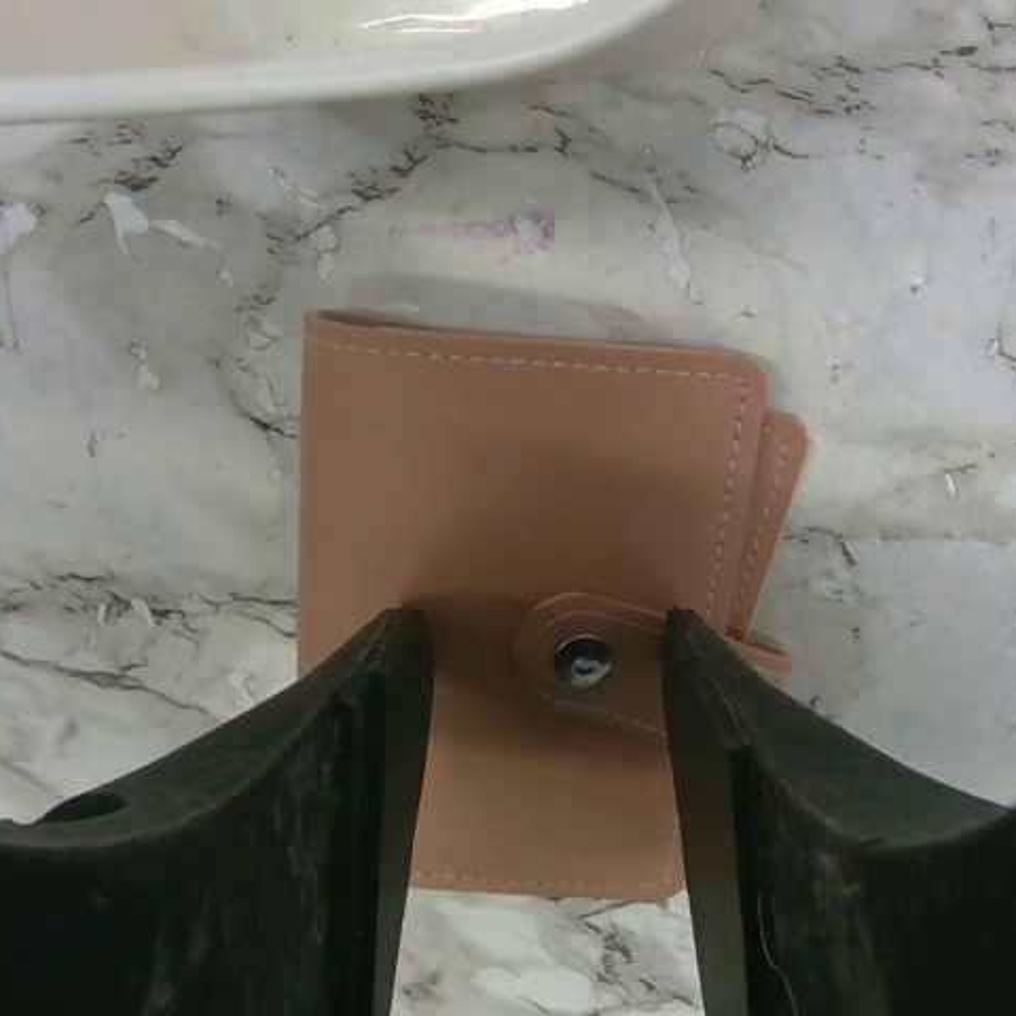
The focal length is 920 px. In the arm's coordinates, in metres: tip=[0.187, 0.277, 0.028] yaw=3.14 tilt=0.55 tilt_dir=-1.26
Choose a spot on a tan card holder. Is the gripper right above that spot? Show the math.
Tan card holder: at (549, 485)
Spot straight below the gripper: (546, 626)
Offset right in the picture: about 0.000 m
Offset up in the picture: about 0.023 m
Picture right, in the arm's axes = (cos(yaw), sin(yaw)) = (cos(3.14), sin(3.14)) = (-1.000, 0.002)
Picture up, in the arm's axes = (-sin(yaw), cos(yaw)) = (-0.002, -1.000)
Move = offset right * picture right + offset up * picture up = 0.000 * (-1.000, 0.002) + 0.023 * (-0.002, -1.000) = (0.000, -0.023) m
Goal = tip + move = (0.187, 0.277) + (0.000, -0.023) = (0.187, 0.254) m
Distance to move = sqrt(0.000^2 + (-0.023)^2) = 0.023 m
Lined up (within 0.02 m)? 0.023 >= 0.02, so no
